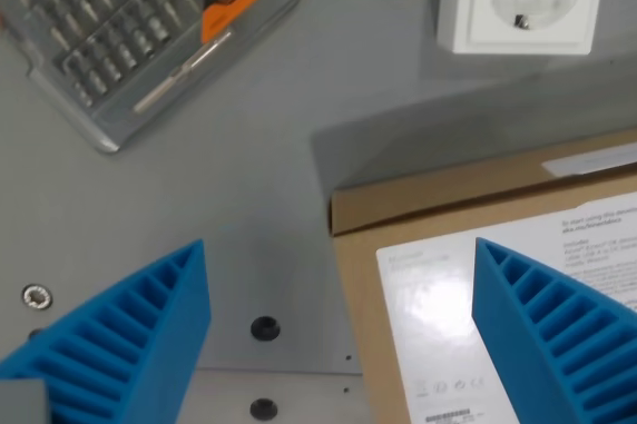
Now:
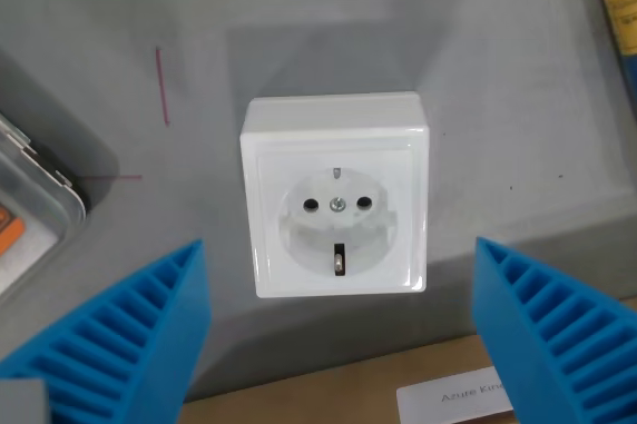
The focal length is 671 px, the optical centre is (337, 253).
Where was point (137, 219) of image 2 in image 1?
[335, 7]
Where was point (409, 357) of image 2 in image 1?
[542, 151]
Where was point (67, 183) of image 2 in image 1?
out of view
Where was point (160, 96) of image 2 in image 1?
out of view
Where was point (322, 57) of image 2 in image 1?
out of view
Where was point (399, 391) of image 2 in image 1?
[543, 164]
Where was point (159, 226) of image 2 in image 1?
[352, 15]
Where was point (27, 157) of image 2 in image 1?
out of view
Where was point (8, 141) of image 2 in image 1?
out of view
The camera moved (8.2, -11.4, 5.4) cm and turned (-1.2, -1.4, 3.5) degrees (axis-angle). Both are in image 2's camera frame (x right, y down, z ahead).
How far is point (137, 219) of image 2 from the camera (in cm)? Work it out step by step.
In image 1: (335, 7)
Lens distortion: small
With the camera's turn undone = (335, 7) rotated by (1.2, 1.4, -3.5) degrees = (336, -9)
Disparity in y = -9 - 219 = -228 px
Pixels from centre = -9 - 253 = -262 px
Depth = (focal length * move down - pixels from centre * move ahead) / disparity = (671 * (-11.4) - (-262) * 5.4) / (-228) = (-7649.4 - (-1414.8)) / (-228) = -6234.6 / (-228) = 27.3 cm
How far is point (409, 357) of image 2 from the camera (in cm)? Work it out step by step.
In image 1: (542, 151)
Lens distortion: small
With the camera's turn undone = (542, 151) rotated by (1.2, 1.4, -3.5) degrees = (554, 123)
Disparity in y = 123 - 357 = -234 px
Pixels from centre = 123 - 253 = -130 px
Depth = (focal length * move down - pixels from centre * move ahead) / disparity = (671 * (-11.4) - (-130) * 5.4) / (-234) = (-7649.4 - (-702)) / (-234) = -6947.4 / (-234) = 29.7 cm
